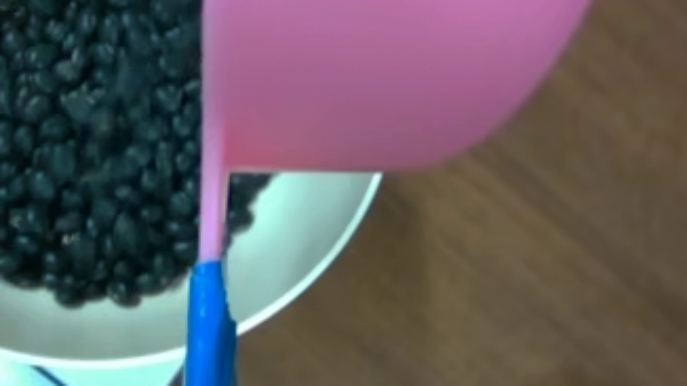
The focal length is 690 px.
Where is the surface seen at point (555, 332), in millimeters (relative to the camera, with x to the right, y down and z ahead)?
(89, 61, 316)

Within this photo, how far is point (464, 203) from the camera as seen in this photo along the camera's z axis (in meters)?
0.315

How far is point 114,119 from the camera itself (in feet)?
0.717

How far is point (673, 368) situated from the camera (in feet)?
1.084

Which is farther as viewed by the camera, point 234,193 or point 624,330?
point 624,330

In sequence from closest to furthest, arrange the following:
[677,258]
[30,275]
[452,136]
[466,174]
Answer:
[452,136] < [30,275] < [466,174] < [677,258]

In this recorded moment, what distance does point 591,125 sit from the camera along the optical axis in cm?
34.3

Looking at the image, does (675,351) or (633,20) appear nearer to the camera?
(675,351)

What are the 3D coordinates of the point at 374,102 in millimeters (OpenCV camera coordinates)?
(4, -12, 93)

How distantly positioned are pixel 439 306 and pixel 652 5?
187 mm

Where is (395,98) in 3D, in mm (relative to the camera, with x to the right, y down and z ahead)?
(6, -12, 93)

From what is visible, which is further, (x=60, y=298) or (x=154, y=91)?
(x=154, y=91)

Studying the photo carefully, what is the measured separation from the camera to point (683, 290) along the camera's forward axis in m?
0.340

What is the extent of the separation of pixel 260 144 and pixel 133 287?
0.139m

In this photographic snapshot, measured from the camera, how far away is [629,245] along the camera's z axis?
0.336 metres

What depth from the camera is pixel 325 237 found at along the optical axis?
0.194m

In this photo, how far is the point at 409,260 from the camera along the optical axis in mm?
301

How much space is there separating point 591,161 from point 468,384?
0.389 ft

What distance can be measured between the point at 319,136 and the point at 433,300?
0.218 meters

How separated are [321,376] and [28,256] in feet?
0.425

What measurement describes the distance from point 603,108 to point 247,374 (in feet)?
0.678

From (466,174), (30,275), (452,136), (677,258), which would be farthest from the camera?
(677,258)

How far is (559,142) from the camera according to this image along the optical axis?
33.6cm
